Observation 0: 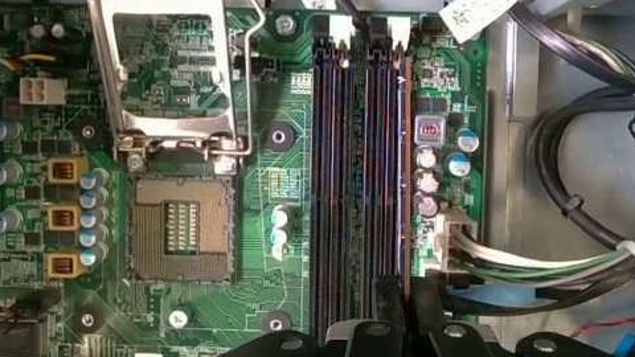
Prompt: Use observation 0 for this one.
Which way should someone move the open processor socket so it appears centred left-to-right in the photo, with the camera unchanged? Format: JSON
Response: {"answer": "right"}

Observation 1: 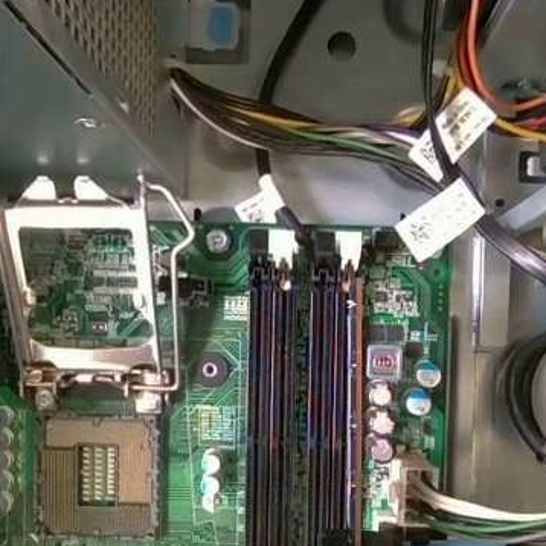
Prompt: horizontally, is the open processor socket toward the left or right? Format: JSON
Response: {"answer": "left"}

